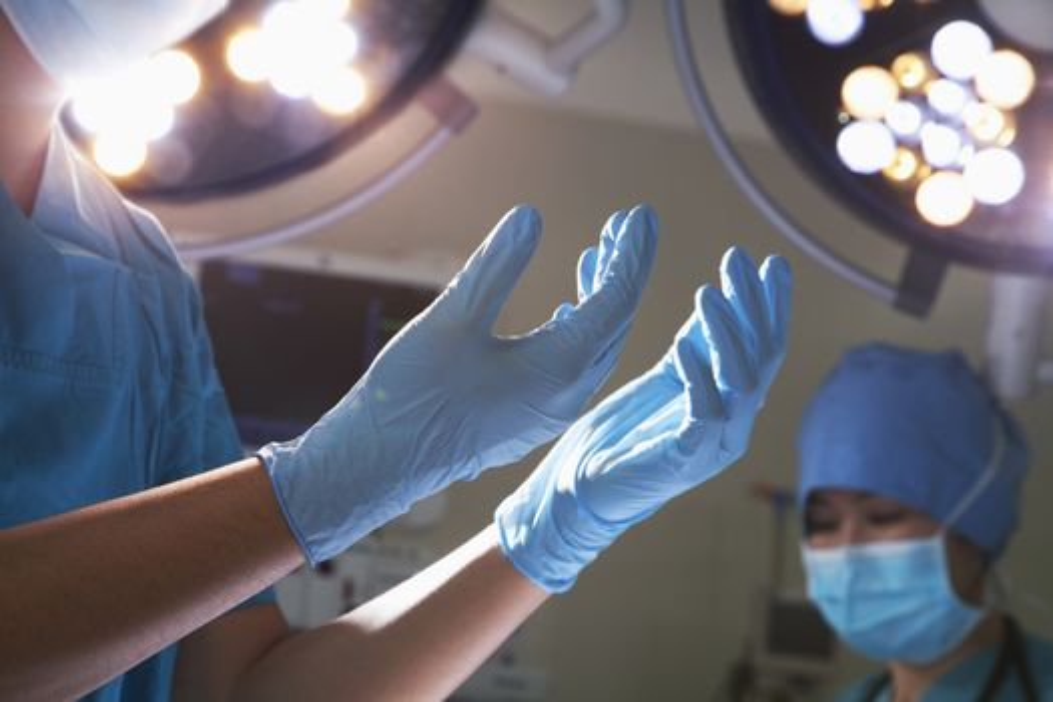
Q: Tell me the distance from the viewpoint to the blue surgical cap.
A: 1.91 m
B: 3.67 m
C: 7.04 m
D: 13.49 m
A: A: 1.91 m
Q: i need the depth for the surgical face mask near 891,598
A: 0.54 m
B: 1.01 m
C: 1.89 m
A: C: 1.89 m
Q: I'd like to know the distance between the blue surgical cap near 915,440 and the surgical face mask near 891,598.
A: 0.04 m
B: 0.10 m
C: 0.15 m
D: 0.07 m
A: C: 0.15 m
Q: What would a ruler say the surgical face mask near 891,598 is, lengthwise?
A: 0.33 m
B: 0.17 m
A: B: 0.17 m
